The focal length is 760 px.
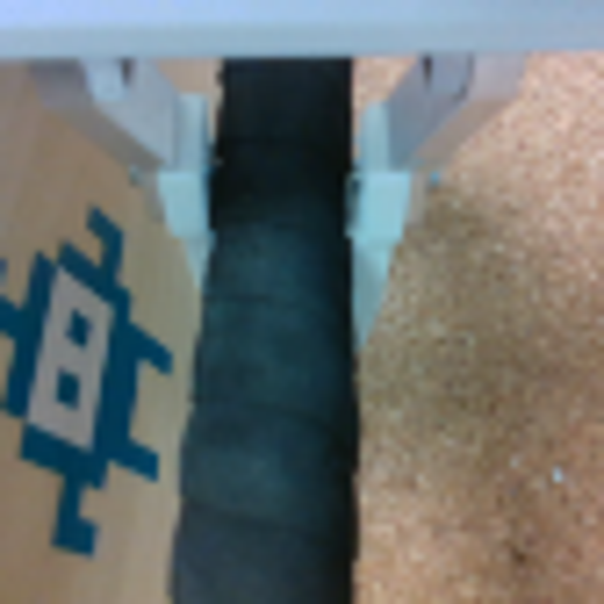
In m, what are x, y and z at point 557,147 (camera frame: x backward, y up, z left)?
(-0.302, 0.062, -0.098)

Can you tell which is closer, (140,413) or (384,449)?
(140,413)

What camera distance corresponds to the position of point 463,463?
261 mm

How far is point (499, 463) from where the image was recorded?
0.257 metres

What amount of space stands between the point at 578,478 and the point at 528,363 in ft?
0.140

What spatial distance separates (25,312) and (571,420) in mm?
192

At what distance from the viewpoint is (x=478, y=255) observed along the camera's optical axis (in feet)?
0.965

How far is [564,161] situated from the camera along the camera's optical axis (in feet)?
0.977

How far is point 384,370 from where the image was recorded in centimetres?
28.7

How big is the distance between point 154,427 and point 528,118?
0.722 feet

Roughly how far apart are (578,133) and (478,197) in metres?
0.046

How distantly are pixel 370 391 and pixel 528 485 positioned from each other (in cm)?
6.6

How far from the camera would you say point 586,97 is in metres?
0.307

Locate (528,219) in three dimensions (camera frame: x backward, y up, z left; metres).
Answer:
(-0.293, 0.032, -0.084)

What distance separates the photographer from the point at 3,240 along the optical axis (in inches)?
4.69

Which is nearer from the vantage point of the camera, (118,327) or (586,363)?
(118,327)

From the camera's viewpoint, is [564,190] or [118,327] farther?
[564,190]

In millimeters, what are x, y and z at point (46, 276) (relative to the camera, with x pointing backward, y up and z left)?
(-130, 4, 45)

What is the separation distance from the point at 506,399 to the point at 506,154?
0.104 meters

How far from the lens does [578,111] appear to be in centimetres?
30.5

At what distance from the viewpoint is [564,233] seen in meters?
0.285
